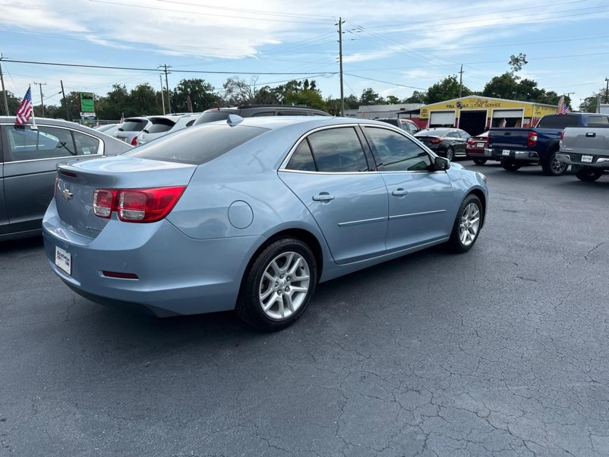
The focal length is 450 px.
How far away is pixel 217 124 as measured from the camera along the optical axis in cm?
405

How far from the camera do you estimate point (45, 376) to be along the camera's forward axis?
2887mm

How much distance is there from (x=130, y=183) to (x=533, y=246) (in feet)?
16.7

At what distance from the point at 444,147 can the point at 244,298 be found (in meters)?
16.4

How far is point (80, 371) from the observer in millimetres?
2938

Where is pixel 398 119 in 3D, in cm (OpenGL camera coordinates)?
(432, 504, -2088)

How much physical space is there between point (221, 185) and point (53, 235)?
130cm

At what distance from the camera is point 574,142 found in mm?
11156

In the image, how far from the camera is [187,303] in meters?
2.96

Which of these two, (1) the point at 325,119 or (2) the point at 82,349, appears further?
(1) the point at 325,119

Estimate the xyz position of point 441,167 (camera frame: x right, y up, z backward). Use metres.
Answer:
(1.45, 0.65, -4.80)

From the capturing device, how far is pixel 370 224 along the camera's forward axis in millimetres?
3992

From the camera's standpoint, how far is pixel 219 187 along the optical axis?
9.88 ft

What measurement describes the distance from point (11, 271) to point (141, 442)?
3.42 meters

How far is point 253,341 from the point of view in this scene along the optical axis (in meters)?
3.34

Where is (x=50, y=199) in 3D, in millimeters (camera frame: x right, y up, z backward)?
(-2977, 335, -5309)

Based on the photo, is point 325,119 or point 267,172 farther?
point 325,119

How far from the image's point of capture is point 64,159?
5523 mm

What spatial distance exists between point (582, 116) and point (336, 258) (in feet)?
41.6

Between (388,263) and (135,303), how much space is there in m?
3.04

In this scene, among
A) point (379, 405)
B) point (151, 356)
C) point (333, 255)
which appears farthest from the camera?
point (333, 255)

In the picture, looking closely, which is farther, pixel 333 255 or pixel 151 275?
pixel 333 255

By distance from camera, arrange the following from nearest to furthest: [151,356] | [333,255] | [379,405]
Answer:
1. [379,405]
2. [151,356]
3. [333,255]
